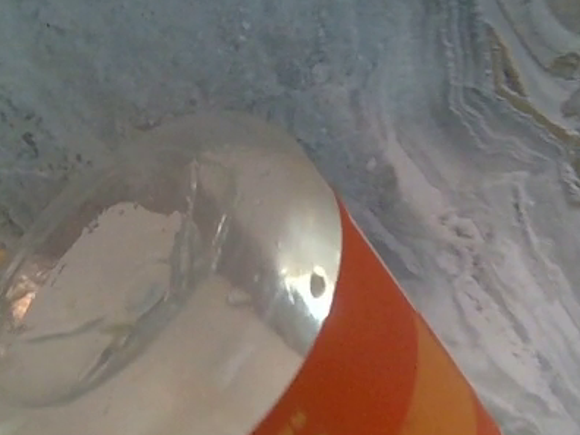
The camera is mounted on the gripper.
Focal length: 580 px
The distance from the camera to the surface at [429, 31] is 12.2 centimeters.
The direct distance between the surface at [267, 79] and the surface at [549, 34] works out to 7.1 centimeters.
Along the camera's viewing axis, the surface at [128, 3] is 9.8 centimeters out.
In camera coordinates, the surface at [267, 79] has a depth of 11.2 centimeters.
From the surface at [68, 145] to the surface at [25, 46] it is 1.7 centimeters.
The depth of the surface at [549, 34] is 13.5 centimeters.
